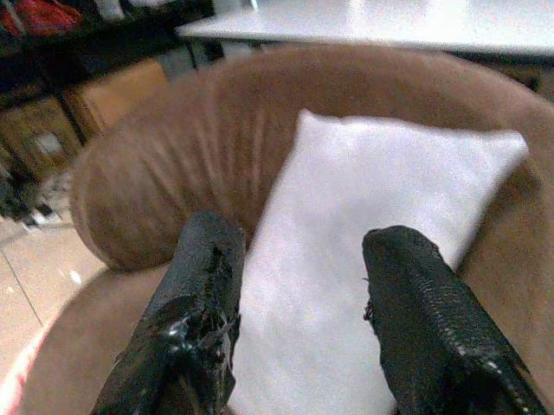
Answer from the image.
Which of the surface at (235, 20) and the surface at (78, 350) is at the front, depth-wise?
surface at (78, 350)
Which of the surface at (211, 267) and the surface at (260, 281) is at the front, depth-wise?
surface at (211, 267)
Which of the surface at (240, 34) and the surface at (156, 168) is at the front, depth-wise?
surface at (156, 168)
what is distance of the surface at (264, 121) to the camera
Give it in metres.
0.60
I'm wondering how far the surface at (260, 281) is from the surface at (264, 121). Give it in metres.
0.30
